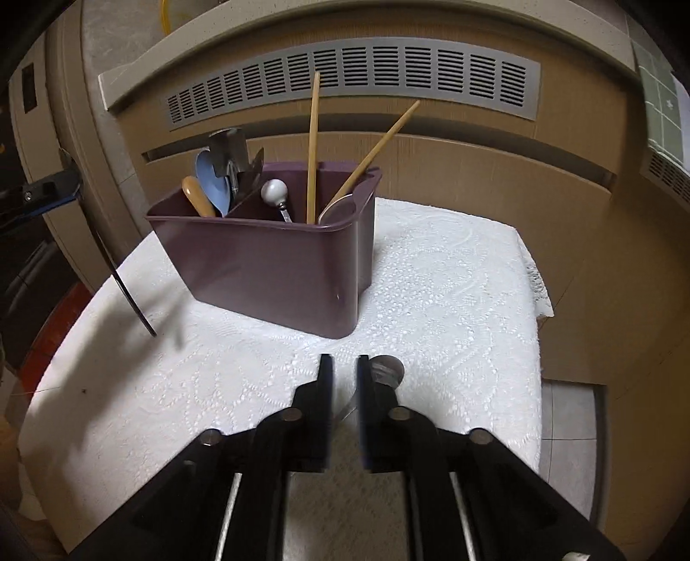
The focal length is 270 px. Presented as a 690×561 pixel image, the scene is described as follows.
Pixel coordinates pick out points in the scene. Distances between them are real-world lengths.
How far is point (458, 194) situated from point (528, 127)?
138 millimetres

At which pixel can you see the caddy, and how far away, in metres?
(276, 276), 0.174 metres

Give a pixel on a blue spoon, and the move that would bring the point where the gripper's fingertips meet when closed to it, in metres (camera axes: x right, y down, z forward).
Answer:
(211, 179), offset (-0.125, -0.144, 0.084)

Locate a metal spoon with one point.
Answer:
[388, 368]

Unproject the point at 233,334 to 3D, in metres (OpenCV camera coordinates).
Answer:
(-0.096, 0.037, 0.217)

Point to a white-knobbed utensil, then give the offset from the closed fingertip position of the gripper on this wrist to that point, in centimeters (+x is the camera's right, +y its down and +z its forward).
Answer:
(273, 192), offset (-5.6, -11.6, 6.6)

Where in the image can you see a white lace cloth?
(453, 281)

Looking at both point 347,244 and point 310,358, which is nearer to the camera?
point 347,244

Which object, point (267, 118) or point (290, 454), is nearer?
point (290, 454)

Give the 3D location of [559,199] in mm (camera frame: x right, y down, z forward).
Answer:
(287, -124, 248)

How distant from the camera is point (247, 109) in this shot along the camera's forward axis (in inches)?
12.32

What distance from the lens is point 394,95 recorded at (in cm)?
24.8

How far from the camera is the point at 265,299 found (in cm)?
20.1

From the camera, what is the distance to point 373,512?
0.12 metres

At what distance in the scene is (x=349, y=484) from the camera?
13.2 centimetres

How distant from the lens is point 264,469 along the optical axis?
56 millimetres

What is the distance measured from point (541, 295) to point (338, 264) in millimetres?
324

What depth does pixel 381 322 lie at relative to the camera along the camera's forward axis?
214 mm

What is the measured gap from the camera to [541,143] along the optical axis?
216mm

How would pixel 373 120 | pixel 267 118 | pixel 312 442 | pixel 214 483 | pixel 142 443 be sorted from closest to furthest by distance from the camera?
1. pixel 214 483
2. pixel 312 442
3. pixel 142 443
4. pixel 373 120
5. pixel 267 118

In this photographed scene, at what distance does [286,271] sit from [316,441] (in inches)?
4.49

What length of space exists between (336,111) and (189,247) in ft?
0.82
